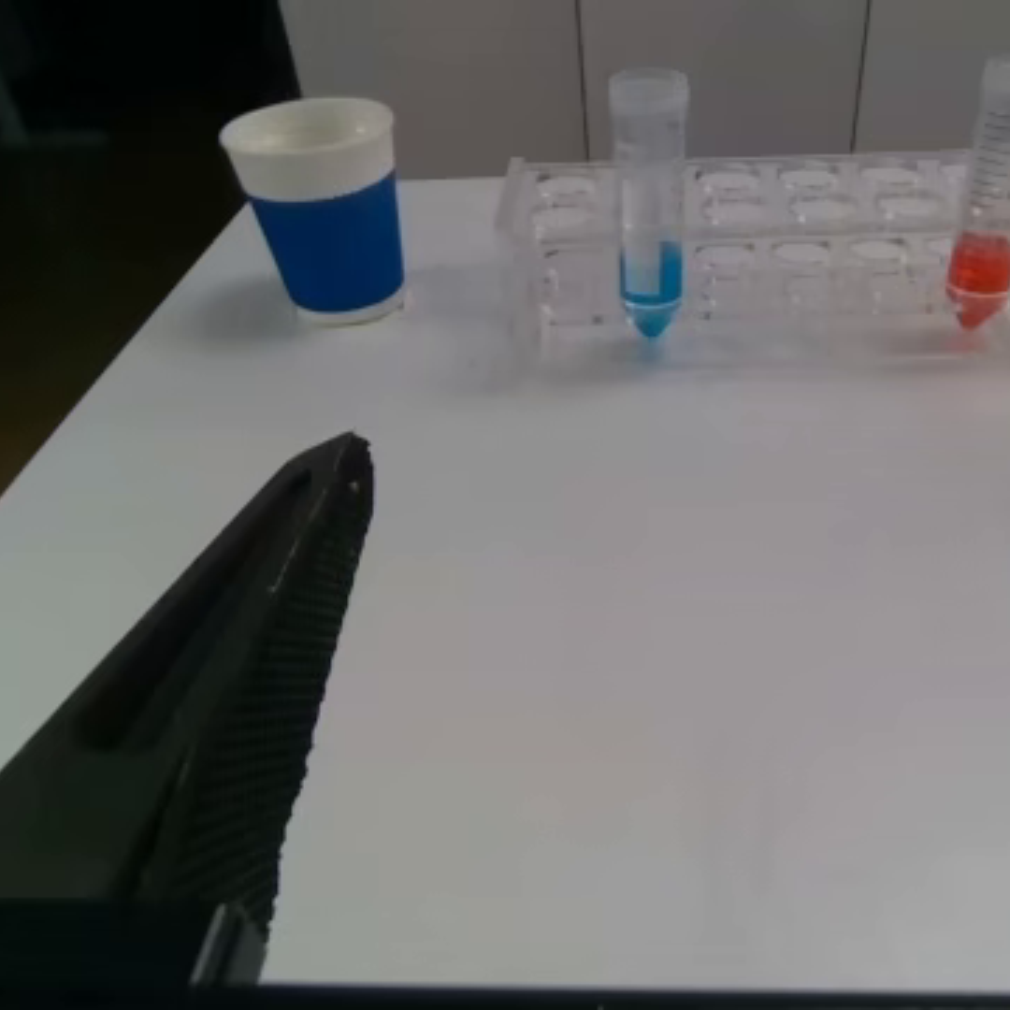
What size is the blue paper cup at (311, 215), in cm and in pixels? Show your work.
True span ≈ 10.8 cm
Opposite edges: (303, 99), (320, 320)
Span in pixels = sqrt((320 - 303)^2 + (320 - 99)^2) = 222 px
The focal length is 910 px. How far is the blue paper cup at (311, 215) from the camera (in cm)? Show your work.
Depth = focal length * true span / span in pixels = 910 * 10.8 / 222 = 44.3 cm
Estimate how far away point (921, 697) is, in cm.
27.6
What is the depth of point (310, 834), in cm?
24.8
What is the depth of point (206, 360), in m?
0.440
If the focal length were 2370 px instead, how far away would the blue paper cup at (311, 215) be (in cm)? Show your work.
Depth = focal length * true span / span in pixels = 2370 * 10.8 / 222 = 115.3 cm
